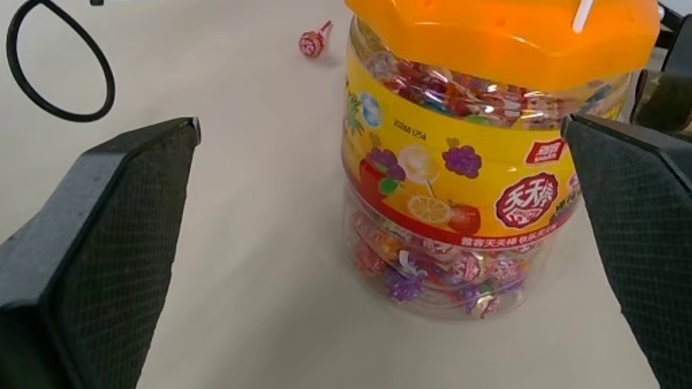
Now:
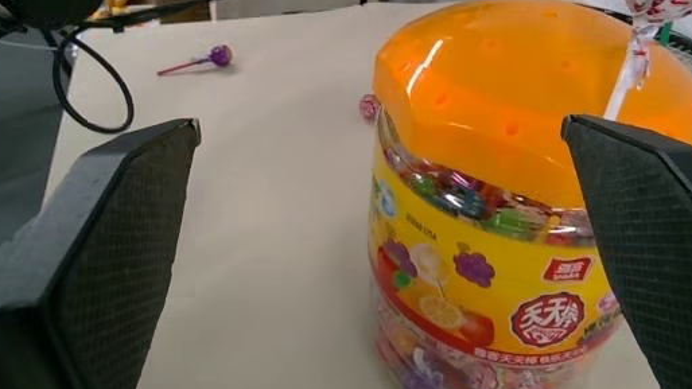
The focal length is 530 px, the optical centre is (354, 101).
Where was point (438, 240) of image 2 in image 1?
[427, 139]
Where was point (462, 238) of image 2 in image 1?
[451, 134]
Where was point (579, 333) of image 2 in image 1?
[552, 210]
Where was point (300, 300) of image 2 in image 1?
[275, 229]
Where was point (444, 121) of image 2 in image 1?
[433, 21]
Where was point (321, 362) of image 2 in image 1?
[306, 281]
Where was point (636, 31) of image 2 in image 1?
out of view
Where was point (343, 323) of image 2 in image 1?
[321, 244]
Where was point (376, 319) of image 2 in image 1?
[354, 234]
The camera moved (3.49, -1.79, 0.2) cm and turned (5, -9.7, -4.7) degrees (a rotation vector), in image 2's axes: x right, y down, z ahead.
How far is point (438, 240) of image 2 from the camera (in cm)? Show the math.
In image 1: (427, 139)
Lens distortion: small
With the camera's turn undone = (427, 139) rotated by (-5, 9.7, 4.7) degrees = (517, 198)
Parallax in x = 517 - 438 = 79 px
Pixels from centre = 517 - 354 = 163 px
Depth = (focal length * move right - pixels from centre * move ahead) / parallax = (530 * 3.49 - 163 * 0.2) / 79 = (1849.7 - 32.6) / 79 = 1817.1 / 79 = 23.0 cm
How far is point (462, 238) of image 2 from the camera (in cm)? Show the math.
In image 1: (451, 134)
Lens distortion: small
With the camera's turn undone = (451, 134) rotated by (-5, 9.7, 4.7) degrees = (544, 196)
Parallax in x = 544 - 462 = 82 px
Pixels from centre = 544 - 354 = 190 px
Depth = (focal length * move right - pixels from centre * move ahead) / parallax = (530 * 3.49 - 190 * 0.2) / 82 = (1849.7 - 38) / 82 = 1811.7 / 82 = 22.1 cm
